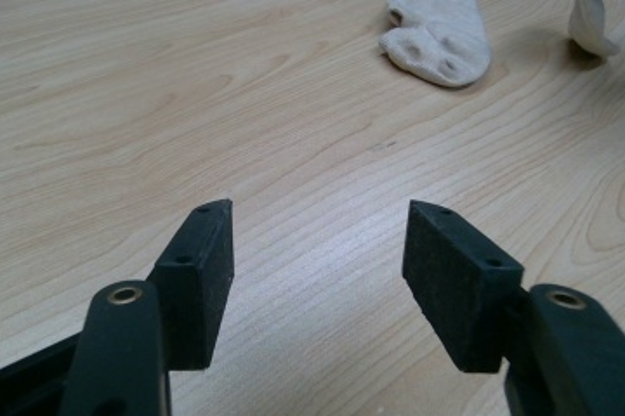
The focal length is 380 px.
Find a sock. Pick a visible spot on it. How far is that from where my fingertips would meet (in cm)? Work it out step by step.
Where the fingertips would meet: at (315, 233), depth: about 11.4 cm
Sock: at (440, 40), depth: about 27.6 cm
Ahead = object depth - fingertip depth = 27.6 - 11.4 = 16.2 cm
Right of the fingertips: about 10.6 cm
Down from the fingertips: about -13.1 cm
Straight-line distance = sqrt(ahead^2 + right^2 + down^2) = sqrt(16.2^2 + 10.6^2 + (-13.1)^2) = 23.4 cm
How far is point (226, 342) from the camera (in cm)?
15.2
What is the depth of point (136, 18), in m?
0.316
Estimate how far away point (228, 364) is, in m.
0.146
